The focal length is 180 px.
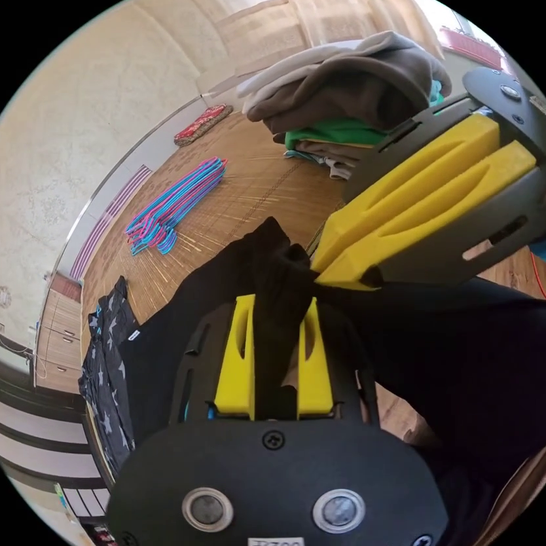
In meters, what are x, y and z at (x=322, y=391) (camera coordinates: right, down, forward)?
(0.019, 0.045, 0.060)

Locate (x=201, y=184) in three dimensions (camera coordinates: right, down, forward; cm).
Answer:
(-18.5, -23.4, 44.0)

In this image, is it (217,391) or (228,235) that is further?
(228,235)

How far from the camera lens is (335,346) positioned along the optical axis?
0.258ft

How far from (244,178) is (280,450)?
0.509 m

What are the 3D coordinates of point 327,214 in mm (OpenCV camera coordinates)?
(82, -91, 270)

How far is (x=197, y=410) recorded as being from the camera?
53mm

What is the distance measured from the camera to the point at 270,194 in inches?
14.02

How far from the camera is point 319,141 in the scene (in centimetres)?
24.6

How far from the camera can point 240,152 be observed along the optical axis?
576mm

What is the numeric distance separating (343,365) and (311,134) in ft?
1.010

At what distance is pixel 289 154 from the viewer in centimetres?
40.2

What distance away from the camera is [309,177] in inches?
13.29

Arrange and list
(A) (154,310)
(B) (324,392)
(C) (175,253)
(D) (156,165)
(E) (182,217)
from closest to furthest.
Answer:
(B) (324,392), (A) (154,310), (C) (175,253), (E) (182,217), (D) (156,165)

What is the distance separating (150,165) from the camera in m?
1.252

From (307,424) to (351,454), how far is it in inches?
0.67

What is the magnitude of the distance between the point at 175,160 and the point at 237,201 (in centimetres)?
115.7

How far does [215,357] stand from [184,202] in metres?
0.484

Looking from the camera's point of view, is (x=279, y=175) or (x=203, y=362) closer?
(x=203, y=362)

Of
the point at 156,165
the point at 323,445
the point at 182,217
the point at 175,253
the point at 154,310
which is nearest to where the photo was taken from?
the point at 323,445

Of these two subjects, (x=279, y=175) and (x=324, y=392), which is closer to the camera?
(x=324, y=392)

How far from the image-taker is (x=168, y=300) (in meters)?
0.329

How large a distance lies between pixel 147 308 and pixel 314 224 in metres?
0.381
